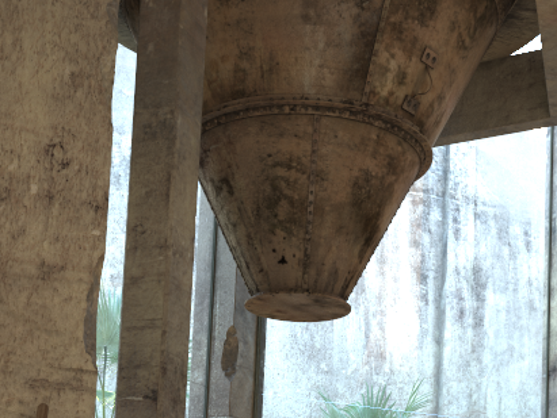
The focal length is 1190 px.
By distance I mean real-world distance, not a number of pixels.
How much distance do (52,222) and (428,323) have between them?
166 feet

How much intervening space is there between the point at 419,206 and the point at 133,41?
46.4 m

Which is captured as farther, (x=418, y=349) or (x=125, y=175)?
(x=418, y=349)

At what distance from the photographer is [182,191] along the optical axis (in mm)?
7507

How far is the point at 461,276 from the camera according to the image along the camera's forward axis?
5692cm

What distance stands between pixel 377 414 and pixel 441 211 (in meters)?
11.7

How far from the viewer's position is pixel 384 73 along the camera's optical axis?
890 centimetres

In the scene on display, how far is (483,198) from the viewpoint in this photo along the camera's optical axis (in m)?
57.3

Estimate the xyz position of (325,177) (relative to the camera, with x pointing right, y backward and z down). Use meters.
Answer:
(0.34, -8.87, -0.21)

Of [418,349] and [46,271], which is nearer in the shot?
[46,271]

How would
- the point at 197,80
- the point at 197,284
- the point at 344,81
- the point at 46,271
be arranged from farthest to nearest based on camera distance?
the point at 197,284
the point at 344,81
the point at 197,80
the point at 46,271

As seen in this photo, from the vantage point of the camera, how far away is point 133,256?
290 inches

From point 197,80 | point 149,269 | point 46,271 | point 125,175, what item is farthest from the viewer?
point 125,175

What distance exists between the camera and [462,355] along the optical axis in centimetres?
5474

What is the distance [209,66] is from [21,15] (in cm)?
328

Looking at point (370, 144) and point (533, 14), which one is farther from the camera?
point (533, 14)

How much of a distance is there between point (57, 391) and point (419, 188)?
5245 centimetres

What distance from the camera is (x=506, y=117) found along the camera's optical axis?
10977mm

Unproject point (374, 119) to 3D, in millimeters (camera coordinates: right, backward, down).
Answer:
(691, -8921, -618)

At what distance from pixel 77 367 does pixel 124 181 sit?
43.2 metres

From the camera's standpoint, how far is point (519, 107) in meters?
10.9

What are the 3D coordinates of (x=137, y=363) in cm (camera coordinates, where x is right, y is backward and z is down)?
(-84, -711, 91)

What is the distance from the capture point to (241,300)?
11.8 m
